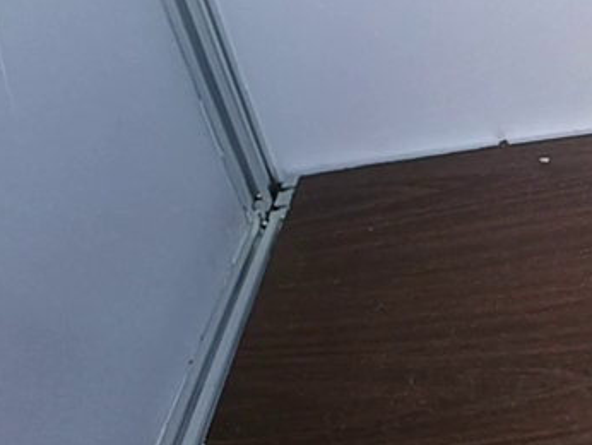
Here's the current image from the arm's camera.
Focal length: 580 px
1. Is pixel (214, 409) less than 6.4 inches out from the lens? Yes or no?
No
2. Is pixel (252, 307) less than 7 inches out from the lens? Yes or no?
No
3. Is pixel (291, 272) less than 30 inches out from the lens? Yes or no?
Yes
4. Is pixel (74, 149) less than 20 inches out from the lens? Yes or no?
Yes
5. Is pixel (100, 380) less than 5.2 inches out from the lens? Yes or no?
No
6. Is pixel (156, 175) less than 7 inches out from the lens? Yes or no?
No
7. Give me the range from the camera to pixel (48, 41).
Approx. 11.8 inches
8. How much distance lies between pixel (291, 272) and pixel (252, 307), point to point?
Approx. 1.5 inches
